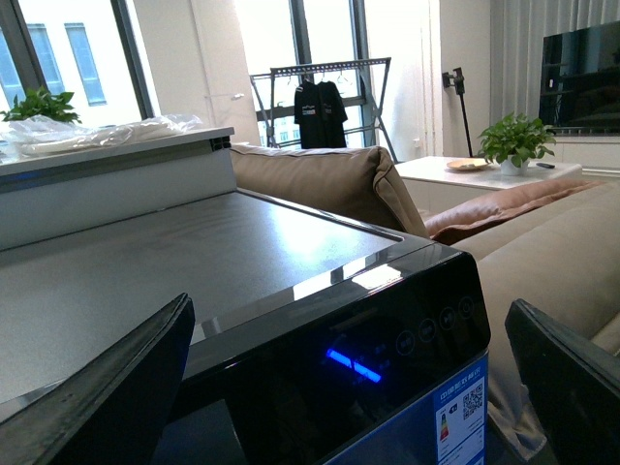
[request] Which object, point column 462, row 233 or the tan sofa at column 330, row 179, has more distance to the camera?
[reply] point column 462, row 233
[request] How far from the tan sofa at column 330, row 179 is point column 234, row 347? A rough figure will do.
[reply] about 56 cm
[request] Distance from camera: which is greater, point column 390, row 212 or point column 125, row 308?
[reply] point column 390, row 212
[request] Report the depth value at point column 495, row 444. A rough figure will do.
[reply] about 36 cm
